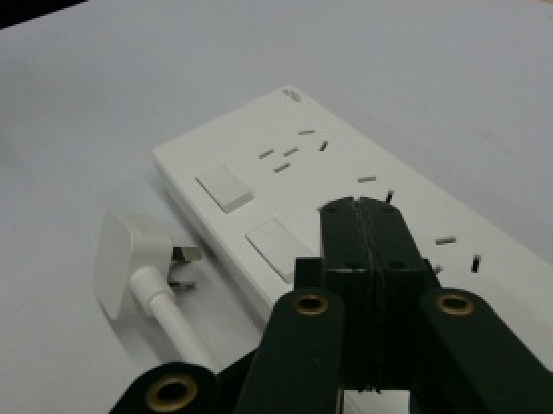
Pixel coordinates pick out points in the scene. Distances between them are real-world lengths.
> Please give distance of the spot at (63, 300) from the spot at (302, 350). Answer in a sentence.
I get 16.4 centimeters.
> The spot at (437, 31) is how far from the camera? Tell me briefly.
Looks like 31.0 centimeters.
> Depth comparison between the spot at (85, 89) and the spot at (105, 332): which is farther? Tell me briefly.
Probably the spot at (85, 89).
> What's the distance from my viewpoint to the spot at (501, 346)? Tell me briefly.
About 5.7 centimeters.
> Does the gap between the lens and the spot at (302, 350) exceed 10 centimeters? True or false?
false
